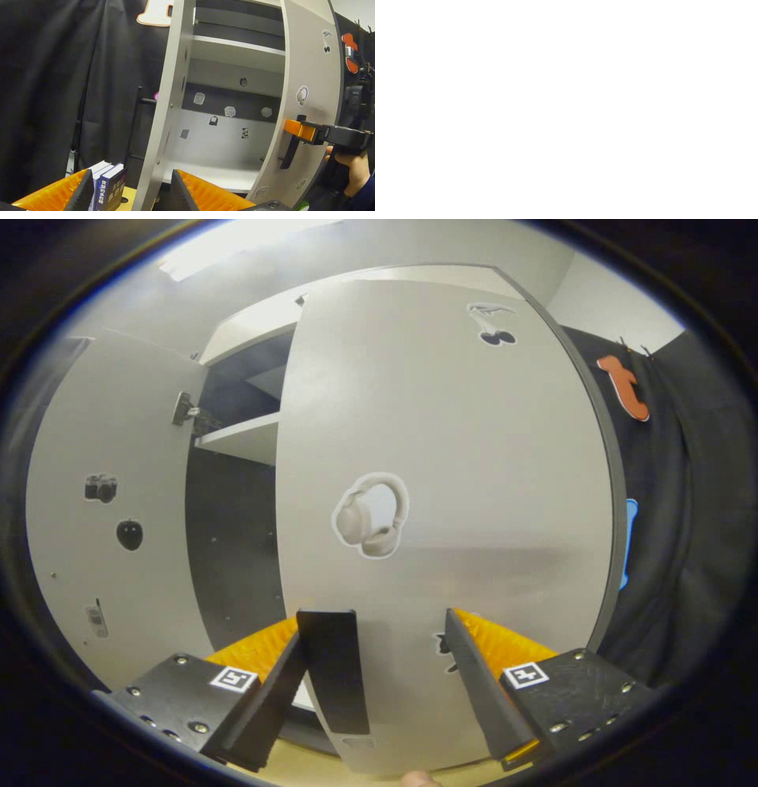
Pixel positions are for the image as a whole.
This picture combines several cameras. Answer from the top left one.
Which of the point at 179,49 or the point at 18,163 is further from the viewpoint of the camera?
the point at 18,163

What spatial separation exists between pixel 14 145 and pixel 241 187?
705mm

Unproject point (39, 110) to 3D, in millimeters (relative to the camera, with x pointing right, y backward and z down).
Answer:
(-473, -473, 29)

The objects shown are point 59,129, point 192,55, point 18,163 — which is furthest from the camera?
point 192,55

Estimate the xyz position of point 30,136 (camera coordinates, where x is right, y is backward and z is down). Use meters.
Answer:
(-0.501, -0.450, 0.134)

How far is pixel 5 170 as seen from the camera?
0.350 meters

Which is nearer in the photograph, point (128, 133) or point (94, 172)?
point (94, 172)

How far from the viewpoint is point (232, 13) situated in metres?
0.588

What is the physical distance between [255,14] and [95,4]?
2.131 feet

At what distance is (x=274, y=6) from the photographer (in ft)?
1.506

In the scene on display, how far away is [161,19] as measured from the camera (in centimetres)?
74.2

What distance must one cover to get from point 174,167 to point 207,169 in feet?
0.388

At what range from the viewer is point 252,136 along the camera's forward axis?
73.5 centimetres

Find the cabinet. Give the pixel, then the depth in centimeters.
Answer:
(229, 70), 74.3 centimeters

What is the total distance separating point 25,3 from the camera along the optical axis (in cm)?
29.8

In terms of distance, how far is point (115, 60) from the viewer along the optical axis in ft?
2.417

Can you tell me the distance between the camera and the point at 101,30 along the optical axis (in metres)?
0.681

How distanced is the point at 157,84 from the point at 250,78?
0.391 meters
